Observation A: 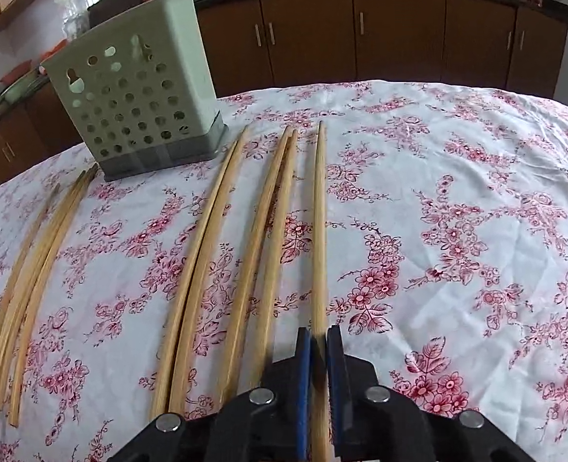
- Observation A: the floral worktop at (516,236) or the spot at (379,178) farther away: The spot at (379,178)
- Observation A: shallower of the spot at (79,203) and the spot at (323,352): The spot at (323,352)
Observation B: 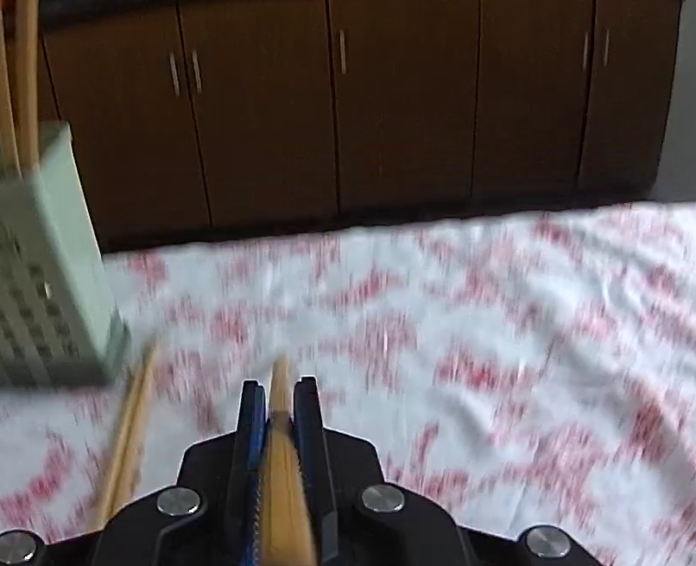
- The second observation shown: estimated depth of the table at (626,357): 12 inches
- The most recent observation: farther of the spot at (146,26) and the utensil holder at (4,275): The spot at (146,26)
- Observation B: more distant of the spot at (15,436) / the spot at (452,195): The spot at (452,195)
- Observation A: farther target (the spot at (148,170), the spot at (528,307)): The spot at (148,170)
